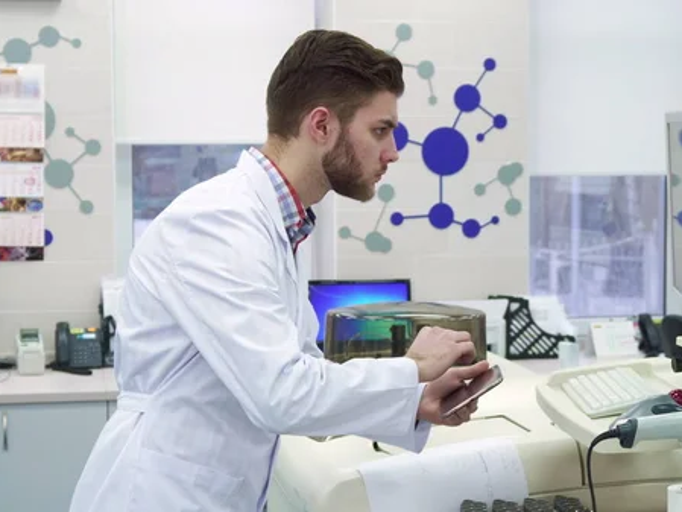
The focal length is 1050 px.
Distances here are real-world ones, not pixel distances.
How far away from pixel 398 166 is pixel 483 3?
0.79m

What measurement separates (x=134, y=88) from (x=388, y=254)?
1.30 metres

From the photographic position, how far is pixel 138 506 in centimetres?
164

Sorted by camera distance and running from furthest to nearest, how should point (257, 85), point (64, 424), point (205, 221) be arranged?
point (257, 85) → point (64, 424) → point (205, 221)

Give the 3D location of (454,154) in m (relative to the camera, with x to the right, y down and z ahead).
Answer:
(0.50, -0.44, 4.57)

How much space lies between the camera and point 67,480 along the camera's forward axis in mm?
3898

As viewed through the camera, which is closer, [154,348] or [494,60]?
[154,348]

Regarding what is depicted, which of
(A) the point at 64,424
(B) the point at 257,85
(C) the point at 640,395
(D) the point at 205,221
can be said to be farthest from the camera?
(B) the point at 257,85

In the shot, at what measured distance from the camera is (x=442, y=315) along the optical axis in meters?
2.07

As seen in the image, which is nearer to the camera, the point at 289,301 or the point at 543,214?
the point at 289,301

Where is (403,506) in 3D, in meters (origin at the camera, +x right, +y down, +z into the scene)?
(0.11, 0.43, 1.82)

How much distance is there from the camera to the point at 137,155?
182 inches

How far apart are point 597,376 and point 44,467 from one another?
2500 millimetres

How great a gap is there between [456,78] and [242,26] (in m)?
0.96

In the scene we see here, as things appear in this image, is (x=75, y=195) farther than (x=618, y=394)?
Yes

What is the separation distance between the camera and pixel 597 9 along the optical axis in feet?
15.9

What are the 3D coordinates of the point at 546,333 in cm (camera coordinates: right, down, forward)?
(88, 33, 451)

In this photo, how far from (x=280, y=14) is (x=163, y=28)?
0.52 meters

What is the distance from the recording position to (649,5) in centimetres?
491

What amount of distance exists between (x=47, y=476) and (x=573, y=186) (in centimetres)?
272

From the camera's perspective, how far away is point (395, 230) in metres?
4.55

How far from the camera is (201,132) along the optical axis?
453 centimetres

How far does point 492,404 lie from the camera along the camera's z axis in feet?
7.73
